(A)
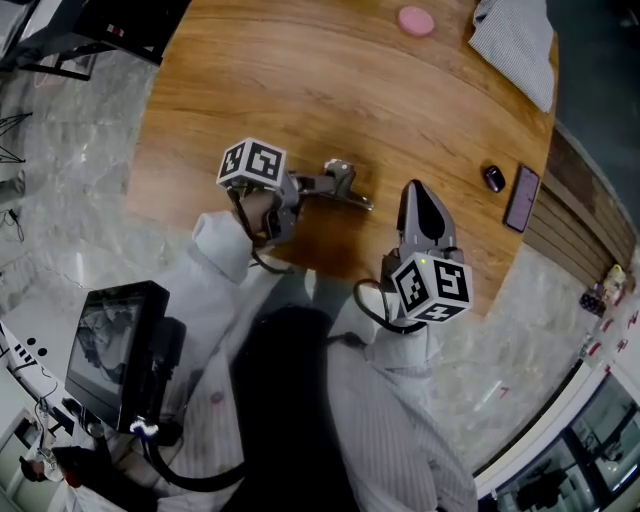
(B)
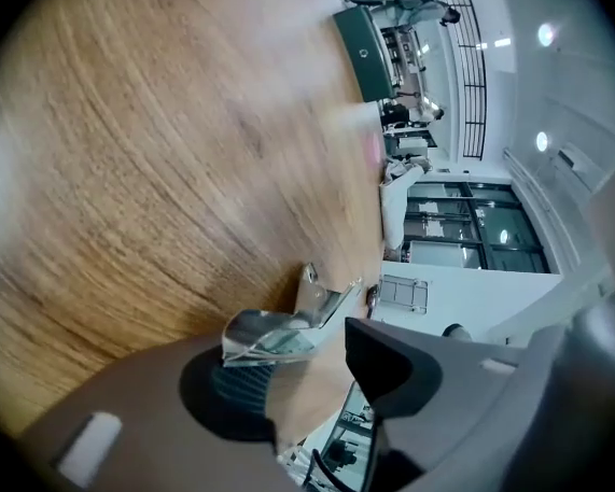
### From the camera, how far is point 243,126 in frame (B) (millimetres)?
It's 80 mm away.

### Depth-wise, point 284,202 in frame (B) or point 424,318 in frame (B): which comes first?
point 284,202 in frame (B)

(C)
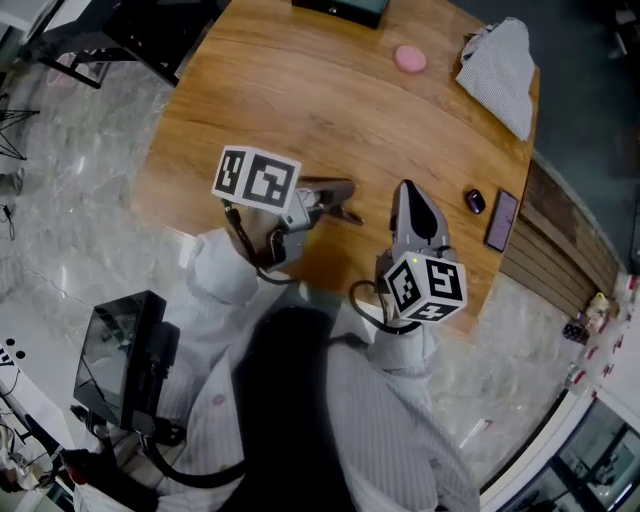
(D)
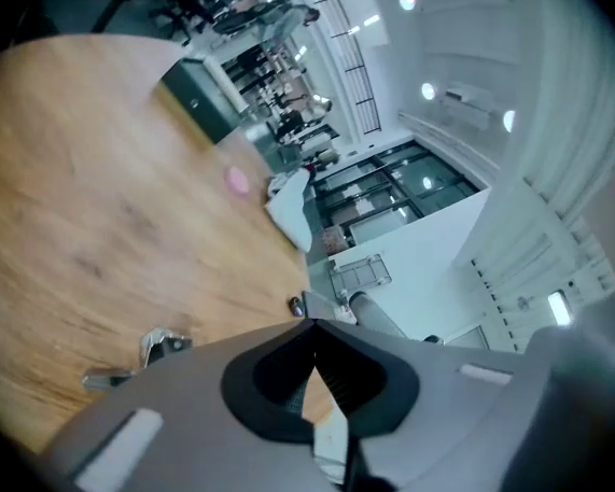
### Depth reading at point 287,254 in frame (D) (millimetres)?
Somewhere near 594 mm.

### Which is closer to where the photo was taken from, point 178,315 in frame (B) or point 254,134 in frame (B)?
That would be point 178,315 in frame (B).

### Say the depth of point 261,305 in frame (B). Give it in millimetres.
Roughly 107 mm from the viewpoint.

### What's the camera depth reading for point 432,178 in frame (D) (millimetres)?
Around 3654 mm.

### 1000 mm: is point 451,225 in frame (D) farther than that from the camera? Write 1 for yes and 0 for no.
1

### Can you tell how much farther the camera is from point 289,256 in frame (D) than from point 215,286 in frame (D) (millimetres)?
My estimate is 345 mm.

